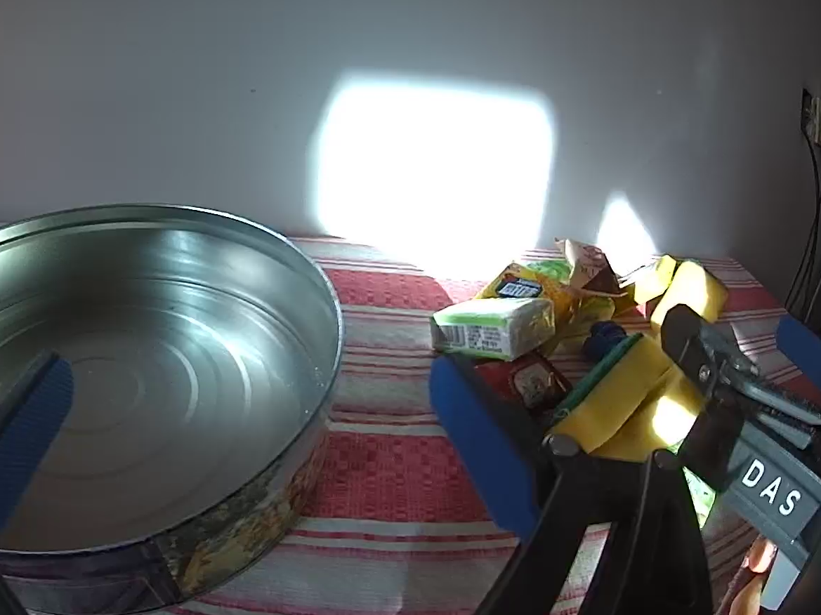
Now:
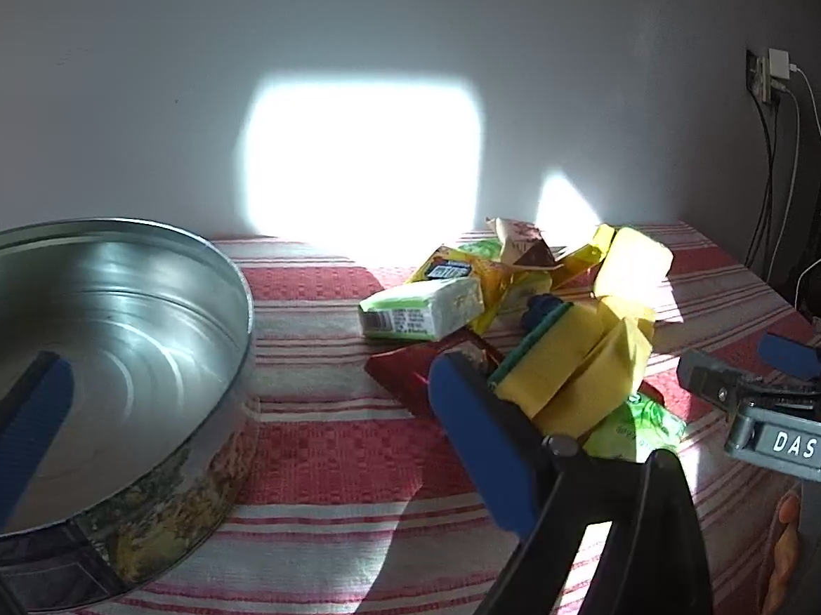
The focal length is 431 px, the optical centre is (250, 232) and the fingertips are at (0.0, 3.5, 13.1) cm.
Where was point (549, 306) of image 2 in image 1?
[614, 334]
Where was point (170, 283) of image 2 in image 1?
[240, 278]
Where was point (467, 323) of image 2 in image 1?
[538, 346]
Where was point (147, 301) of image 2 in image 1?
[214, 295]
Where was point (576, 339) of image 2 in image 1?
[643, 371]
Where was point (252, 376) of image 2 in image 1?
[335, 387]
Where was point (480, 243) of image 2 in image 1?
[546, 263]
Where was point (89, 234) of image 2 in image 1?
[157, 221]
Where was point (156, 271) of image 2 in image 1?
[226, 264]
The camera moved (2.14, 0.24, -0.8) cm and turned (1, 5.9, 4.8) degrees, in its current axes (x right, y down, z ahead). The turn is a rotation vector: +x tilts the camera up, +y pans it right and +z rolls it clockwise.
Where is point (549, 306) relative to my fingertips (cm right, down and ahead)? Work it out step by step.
Same point in image 1: (614, 334)
Lens distortion: too large to triangulate
Estimated depth ≈ 23.0 cm
Right of the camera ≈ 19.6 cm
Down from the camera ≈ 4.9 cm
From the fingertips = (right, down, depth) - fingertips = (19.6, 4.9, 23.0) - (0.0, 3.5, 13.1) = (19.6, 1.4, 9.9) cm
If I closed now, would that point be between the fingertips? no
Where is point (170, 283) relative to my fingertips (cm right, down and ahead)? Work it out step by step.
Same point in image 1: (240, 278)
Lens distortion: small
With the camera's turn undone = (240, 278) rotated by (-1, -5.9, -4.8) degrees = (200, 289)
Shift in x = 200 - 170 = 30 px
Pixels from centre = 200 - 250 = -50 px
Depth = (focal length × move right - pixels from centre × move ahead) / shift = (431 × 2.14 - (-50) × (-0.8)) / 30 = (922.34 - 40) / 30 = 882.34 / 30 = 29.4 cm
Right of the camera = (x - centre x) × depth / focal length = (170 - 250) × 29.4 / 431 = -5.5 cm
Down from the camera = (y - centre y) × depth / focal length = (283 - 232) × 29.4 / 431 = 3.5 cm
From the fingertips = (right, down, depth) - fingertips = (-5.5, 3.5, 29.4) - (0.0, 3.5, 13.1) = (-5.5, 0.0, 16.3) cm
If I closed now, would that point be between the fingertips? no
